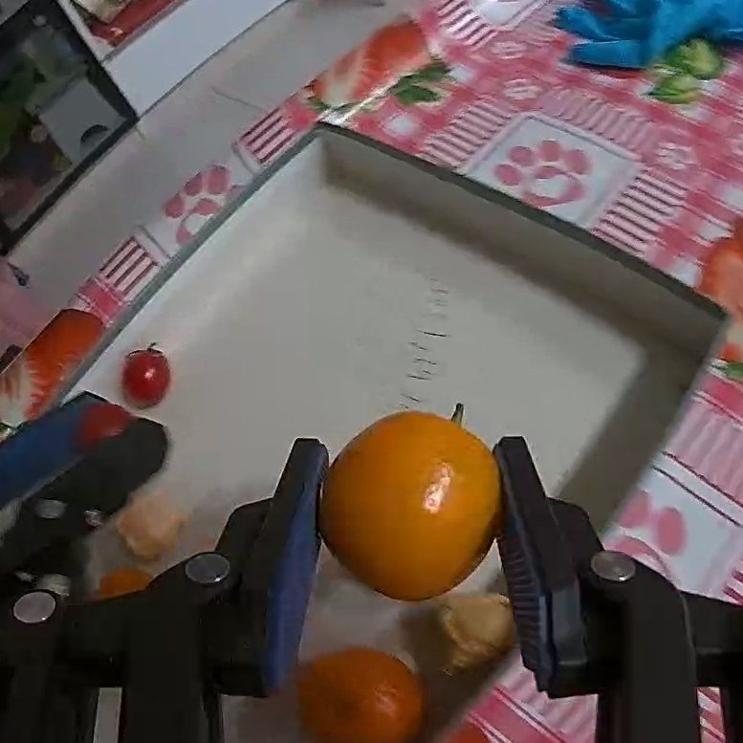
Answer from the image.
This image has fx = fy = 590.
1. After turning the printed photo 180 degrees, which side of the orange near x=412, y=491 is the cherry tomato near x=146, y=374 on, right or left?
right
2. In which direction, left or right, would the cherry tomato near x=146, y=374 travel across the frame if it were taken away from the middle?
left
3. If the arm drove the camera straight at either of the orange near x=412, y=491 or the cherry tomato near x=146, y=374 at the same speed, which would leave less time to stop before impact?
the orange
